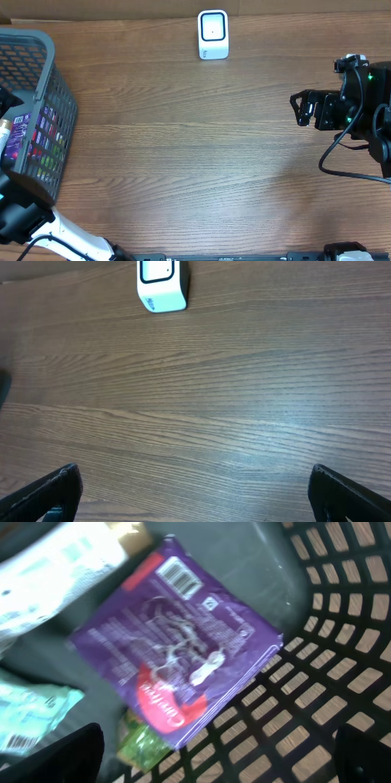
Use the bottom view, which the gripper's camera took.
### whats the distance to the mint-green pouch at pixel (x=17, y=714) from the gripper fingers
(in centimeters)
Roughly 20.8 centimeters.

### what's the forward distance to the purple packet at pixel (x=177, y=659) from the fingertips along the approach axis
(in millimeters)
Roughly 83 millimeters.

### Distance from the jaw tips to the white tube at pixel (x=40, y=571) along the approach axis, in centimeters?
Roughly 10.8 centimeters.

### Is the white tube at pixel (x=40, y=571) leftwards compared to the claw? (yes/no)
Yes.

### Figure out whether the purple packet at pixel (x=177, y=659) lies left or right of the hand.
Left.

